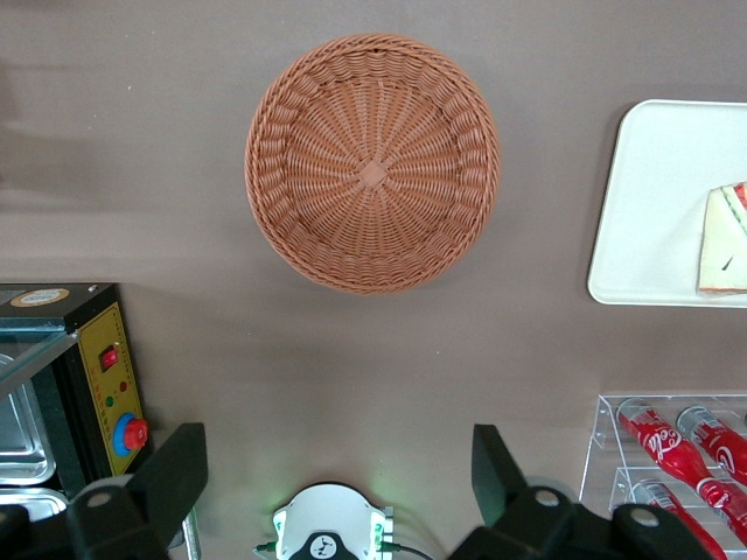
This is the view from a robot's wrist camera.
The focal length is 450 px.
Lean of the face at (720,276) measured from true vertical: 73 degrees
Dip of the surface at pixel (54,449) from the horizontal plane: 22 degrees
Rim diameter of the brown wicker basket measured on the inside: 27.6 centimeters
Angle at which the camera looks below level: 71 degrees
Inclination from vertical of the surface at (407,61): 29 degrees
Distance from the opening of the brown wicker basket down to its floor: 4.3 centimeters
